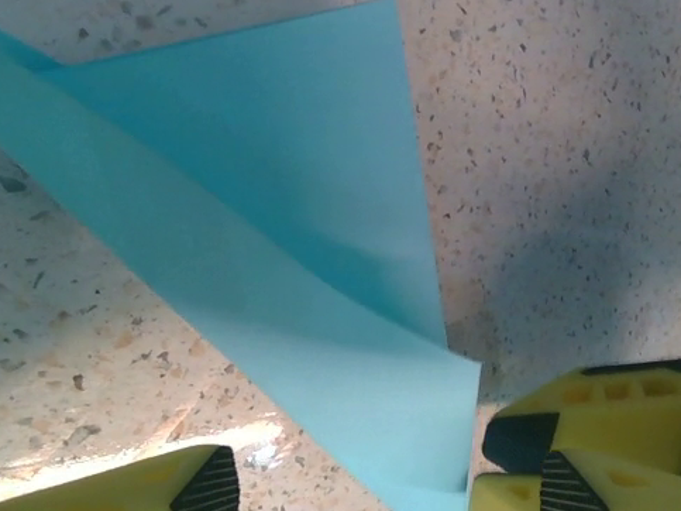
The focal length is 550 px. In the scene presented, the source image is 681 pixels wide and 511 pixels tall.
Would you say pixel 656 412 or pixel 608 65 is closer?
pixel 656 412

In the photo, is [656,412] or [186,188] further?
[656,412]

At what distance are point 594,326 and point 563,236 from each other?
0.152ft

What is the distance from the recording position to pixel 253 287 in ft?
0.435

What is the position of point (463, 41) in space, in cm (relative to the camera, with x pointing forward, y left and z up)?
(15.5, -3.5, 6.1)

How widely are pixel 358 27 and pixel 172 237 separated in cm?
6.8

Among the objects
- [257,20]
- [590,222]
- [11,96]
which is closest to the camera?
[11,96]

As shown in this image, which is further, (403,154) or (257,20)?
(403,154)

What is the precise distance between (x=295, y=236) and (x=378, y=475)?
0.255 feet

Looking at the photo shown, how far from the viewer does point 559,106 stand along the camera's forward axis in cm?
18.0

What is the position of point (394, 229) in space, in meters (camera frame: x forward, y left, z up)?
(0.154, -0.015, 0.007)

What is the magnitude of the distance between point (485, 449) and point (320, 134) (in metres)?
0.108

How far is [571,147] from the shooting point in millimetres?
187

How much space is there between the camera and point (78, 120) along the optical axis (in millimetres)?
110

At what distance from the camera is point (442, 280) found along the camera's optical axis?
167 millimetres

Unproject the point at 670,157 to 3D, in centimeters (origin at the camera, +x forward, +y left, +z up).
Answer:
(22.0, -13.8, 4.1)

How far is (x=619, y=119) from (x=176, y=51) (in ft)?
0.523

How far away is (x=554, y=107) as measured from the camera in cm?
17.9

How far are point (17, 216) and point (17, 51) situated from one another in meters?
0.030

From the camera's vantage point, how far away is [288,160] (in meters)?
0.135

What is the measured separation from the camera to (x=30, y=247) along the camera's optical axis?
0.365 feet

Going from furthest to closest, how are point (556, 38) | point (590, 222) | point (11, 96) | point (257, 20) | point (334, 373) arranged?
point (590, 222) → point (556, 38) → point (334, 373) → point (257, 20) → point (11, 96)

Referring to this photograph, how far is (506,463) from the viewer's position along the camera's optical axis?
0.545 feet
